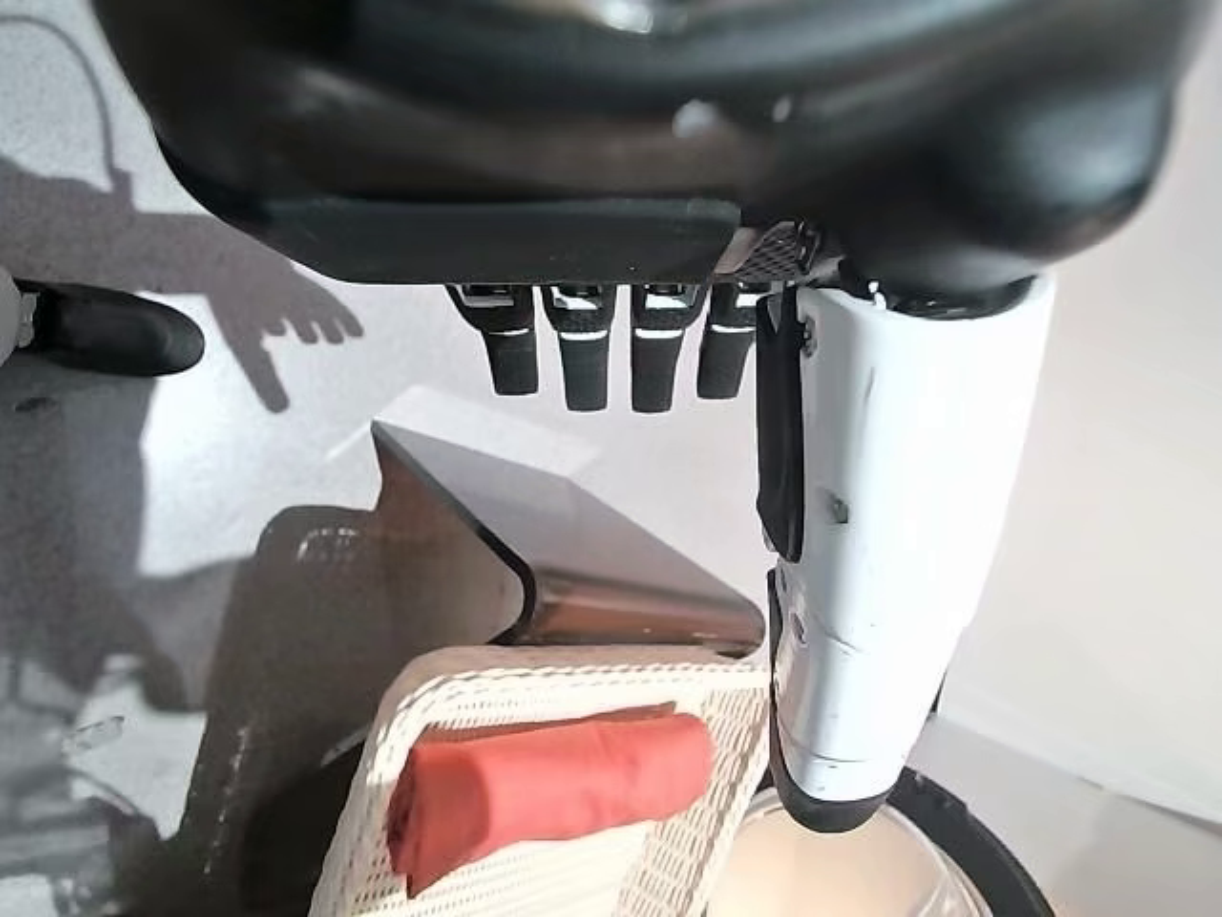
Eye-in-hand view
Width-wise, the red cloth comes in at 2.8in.
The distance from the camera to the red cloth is 13.9in.
